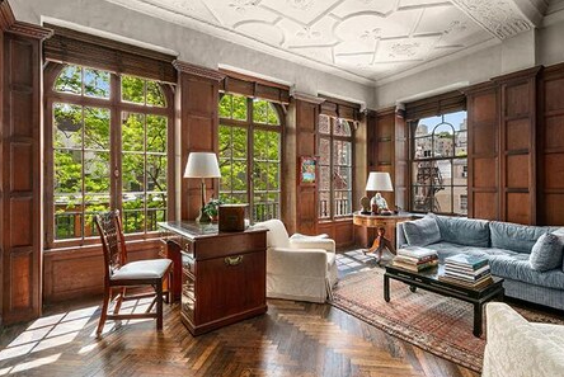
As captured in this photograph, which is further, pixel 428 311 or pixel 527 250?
pixel 527 250

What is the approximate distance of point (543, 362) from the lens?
4.32 feet

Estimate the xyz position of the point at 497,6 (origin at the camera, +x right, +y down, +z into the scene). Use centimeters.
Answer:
(241, -203, 346)

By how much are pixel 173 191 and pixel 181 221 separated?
0.60 m

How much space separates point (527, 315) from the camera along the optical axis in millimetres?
2978

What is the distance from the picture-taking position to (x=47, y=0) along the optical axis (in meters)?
3.33

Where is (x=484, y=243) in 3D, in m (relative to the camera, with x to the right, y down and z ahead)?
(2.75, 0.74, 4.19)

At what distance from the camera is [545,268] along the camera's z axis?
2947mm

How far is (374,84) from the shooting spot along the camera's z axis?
6310 mm

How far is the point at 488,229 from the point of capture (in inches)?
165

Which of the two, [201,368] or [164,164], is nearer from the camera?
[201,368]

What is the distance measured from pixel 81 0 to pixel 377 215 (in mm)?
4521

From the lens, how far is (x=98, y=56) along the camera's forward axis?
146 inches

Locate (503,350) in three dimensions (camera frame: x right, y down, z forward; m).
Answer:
(1.17, 0.86, 1.62)

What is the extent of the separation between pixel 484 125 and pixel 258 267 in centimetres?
390

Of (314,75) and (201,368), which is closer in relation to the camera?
(201,368)

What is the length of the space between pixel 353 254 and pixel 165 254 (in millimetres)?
3257

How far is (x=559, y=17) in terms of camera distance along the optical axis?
3733 millimetres

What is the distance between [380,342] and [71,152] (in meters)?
3.68

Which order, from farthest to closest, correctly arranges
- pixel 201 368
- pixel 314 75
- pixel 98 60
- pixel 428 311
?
pixel 314 75 > pixel 98 60 > pixel 428 311 > pixel 201 368

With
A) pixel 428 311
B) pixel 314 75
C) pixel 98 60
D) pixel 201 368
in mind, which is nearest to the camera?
pixel 201 368

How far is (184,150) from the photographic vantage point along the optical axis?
4158mm

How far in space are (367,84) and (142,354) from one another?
5.70 m
